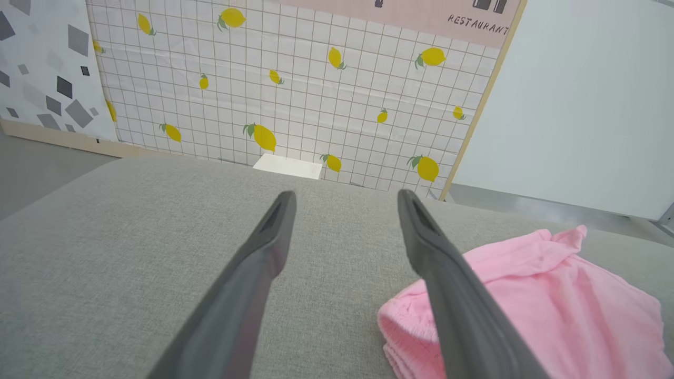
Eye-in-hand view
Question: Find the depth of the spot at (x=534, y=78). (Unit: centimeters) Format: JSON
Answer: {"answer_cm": 87.2}

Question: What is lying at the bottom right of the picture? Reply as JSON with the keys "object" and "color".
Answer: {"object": "piece of cloth", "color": "pink"}

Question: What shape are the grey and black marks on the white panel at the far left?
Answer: They are four-sided, like tilted squares or diamonds.

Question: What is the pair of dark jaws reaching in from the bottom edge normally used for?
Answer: They are normally used for gripping and picking up objects.

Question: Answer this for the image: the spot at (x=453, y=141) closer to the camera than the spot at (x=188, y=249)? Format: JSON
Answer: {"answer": false}

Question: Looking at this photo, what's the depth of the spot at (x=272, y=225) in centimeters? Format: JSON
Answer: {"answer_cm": 8.8}

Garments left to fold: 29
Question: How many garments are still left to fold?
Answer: 29 garments

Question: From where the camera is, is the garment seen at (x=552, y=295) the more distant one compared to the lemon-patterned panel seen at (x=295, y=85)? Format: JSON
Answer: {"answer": false}

